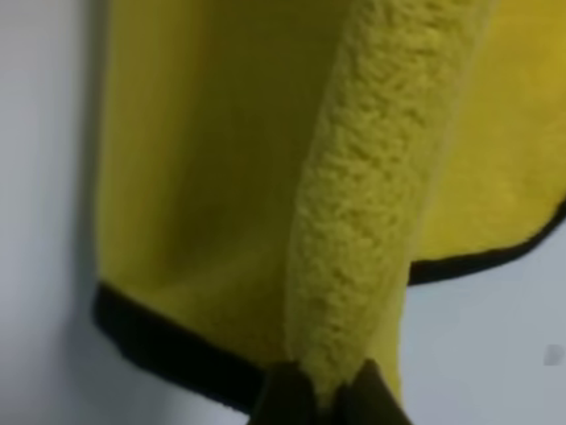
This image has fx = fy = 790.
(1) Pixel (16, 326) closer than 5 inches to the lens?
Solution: No
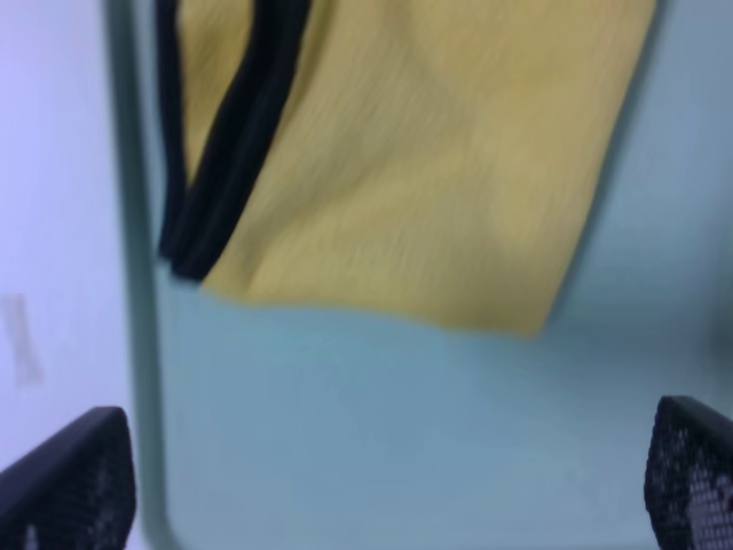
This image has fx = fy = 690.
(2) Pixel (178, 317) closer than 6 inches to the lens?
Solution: No
